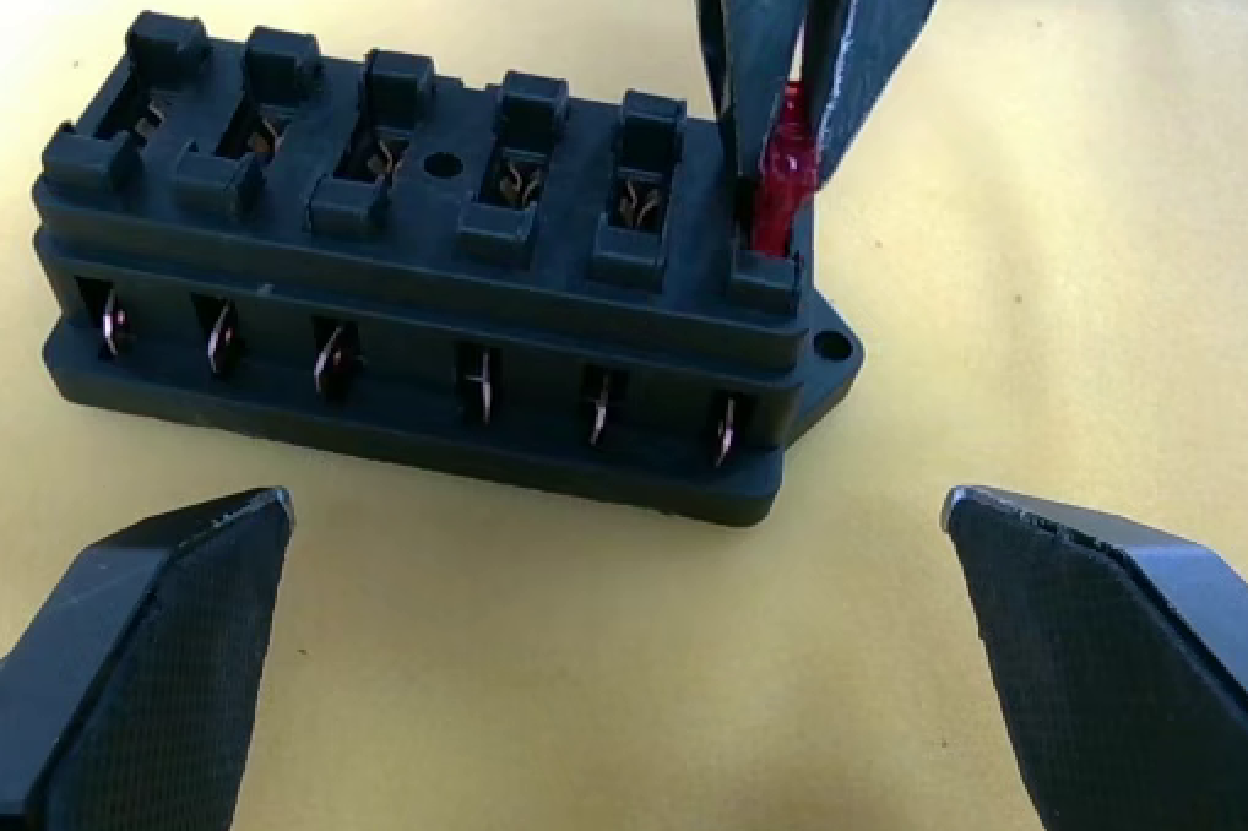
Estimate the distance between the camera and the small red fuse @ (785, 185). Give it in cm. Answer in a sentence.
Answer:
From the lens, the small red fuse @ (785, 185) is about 10 centimetres away.
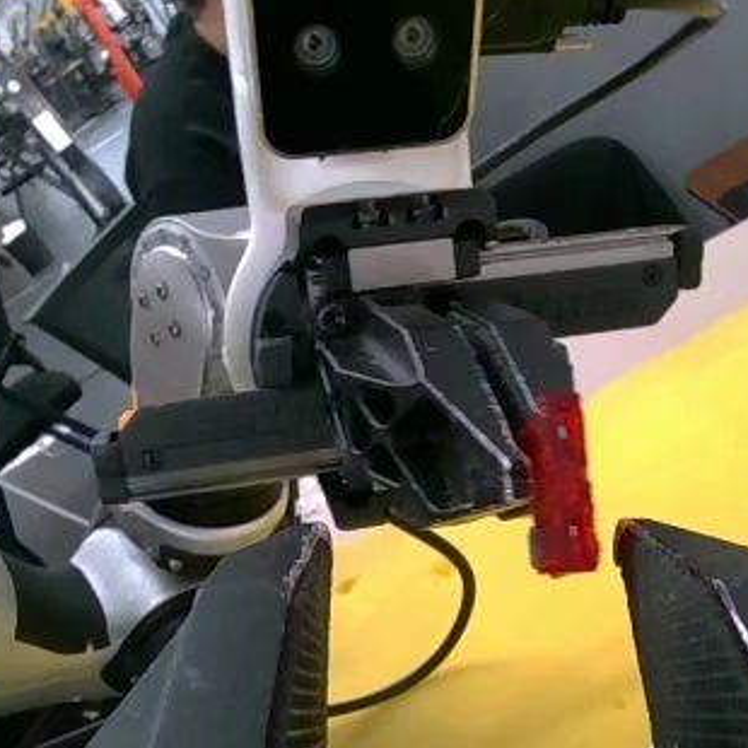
Estimate the distance between the camera and the red fuse @ (558, 486). Give it in cm. Answer in a sentence.
Answer:
From the lens, the red fuse @ (558, 486) is about 11 centimetres away.
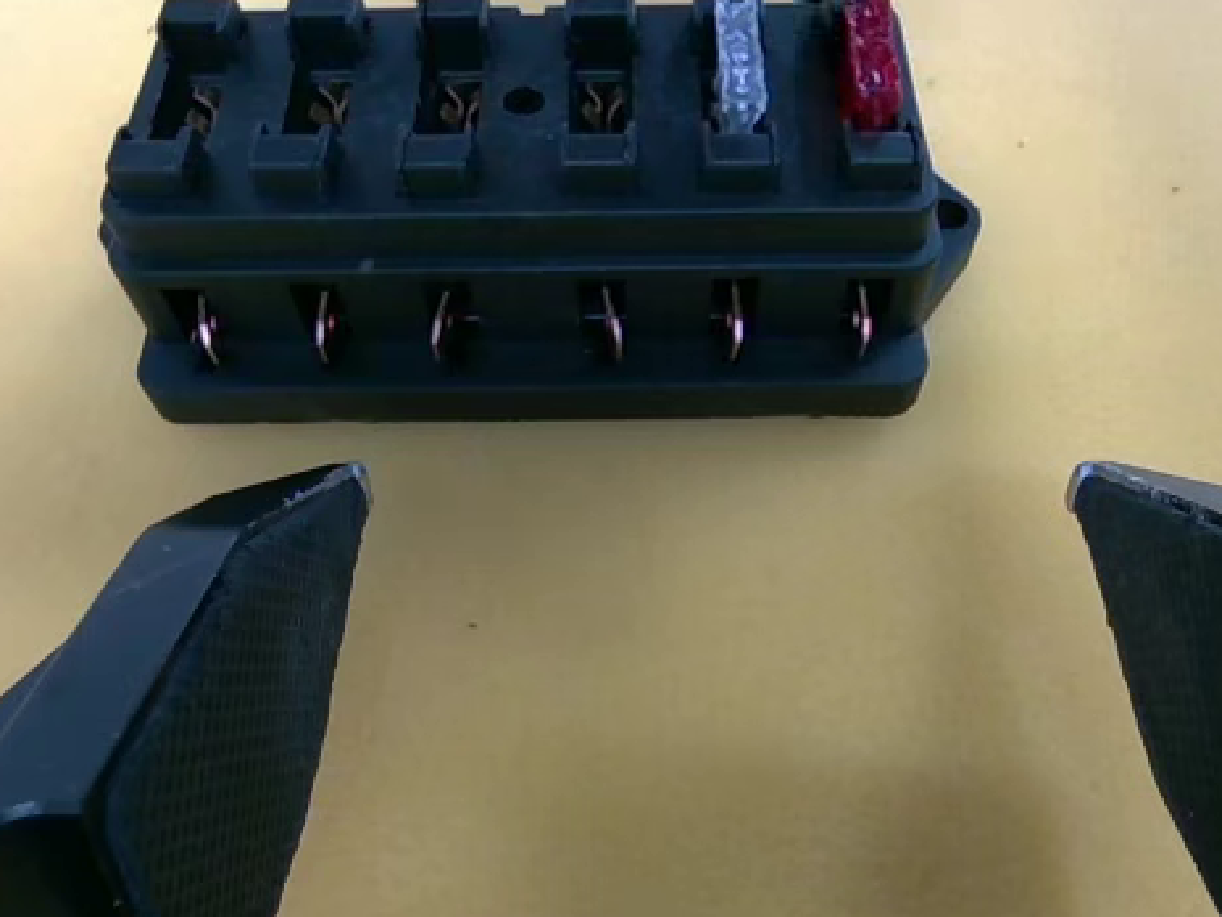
Estimate the distance between the camera and the grey translucent blade fuse @ (730, 59). Give it in cm. Answer in a sentence.
Answer:
From the lens, the grey translucent blade fuse @ (730, 59) is about 12 centimetres away.
